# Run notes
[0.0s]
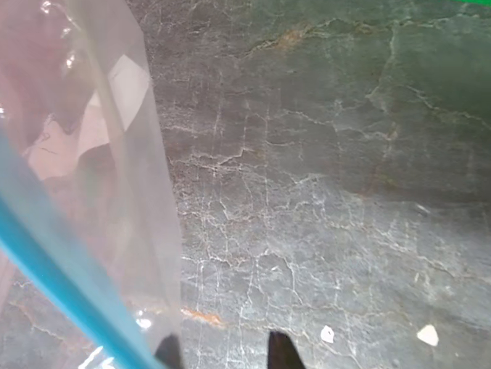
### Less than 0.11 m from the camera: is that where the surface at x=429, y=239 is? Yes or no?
No.

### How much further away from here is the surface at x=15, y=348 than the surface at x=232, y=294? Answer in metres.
About 0.065 m.

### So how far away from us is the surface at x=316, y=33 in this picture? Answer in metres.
About 0.253 m.

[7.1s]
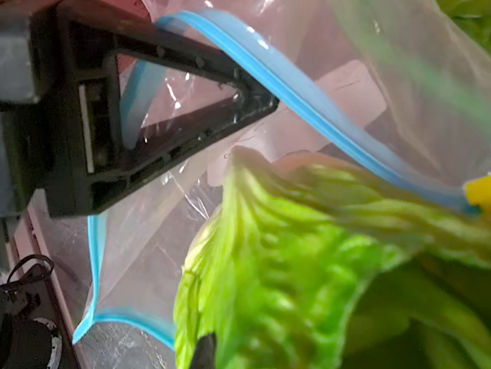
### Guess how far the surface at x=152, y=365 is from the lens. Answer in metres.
About 0.399 m.

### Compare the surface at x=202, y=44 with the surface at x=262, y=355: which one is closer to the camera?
The surface at x=262, y=355.

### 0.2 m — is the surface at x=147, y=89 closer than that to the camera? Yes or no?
Yes.

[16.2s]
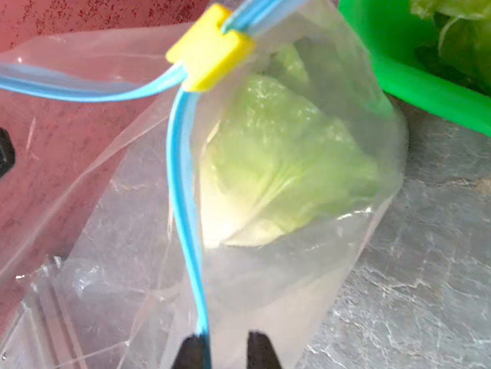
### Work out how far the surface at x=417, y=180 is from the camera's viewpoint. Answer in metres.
About 0.302 m.

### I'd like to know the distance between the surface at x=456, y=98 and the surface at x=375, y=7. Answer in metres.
About 0.089 m.

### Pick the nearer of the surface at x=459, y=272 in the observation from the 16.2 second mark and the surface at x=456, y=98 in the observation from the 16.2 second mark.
The surface at x=456, y=98 in the observation from the 16.2 second mark.

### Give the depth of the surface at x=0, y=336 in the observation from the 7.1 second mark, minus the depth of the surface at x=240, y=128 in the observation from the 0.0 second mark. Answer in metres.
0.094 m.

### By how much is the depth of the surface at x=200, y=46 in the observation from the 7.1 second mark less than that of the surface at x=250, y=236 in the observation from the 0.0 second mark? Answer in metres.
0.118 m.

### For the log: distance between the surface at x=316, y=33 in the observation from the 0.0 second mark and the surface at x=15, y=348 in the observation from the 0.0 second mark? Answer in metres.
About 0.308 m.

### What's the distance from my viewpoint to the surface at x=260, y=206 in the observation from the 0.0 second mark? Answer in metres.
About 0.257 m.

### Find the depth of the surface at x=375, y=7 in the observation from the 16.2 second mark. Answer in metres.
About 0.255 m.

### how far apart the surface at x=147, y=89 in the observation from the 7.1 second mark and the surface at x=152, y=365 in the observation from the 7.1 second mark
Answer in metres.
About 0.317 m.

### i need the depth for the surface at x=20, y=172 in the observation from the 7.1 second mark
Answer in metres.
About 0.105 m.

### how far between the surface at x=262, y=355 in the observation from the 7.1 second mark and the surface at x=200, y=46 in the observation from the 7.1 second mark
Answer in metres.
About 0.103 m.

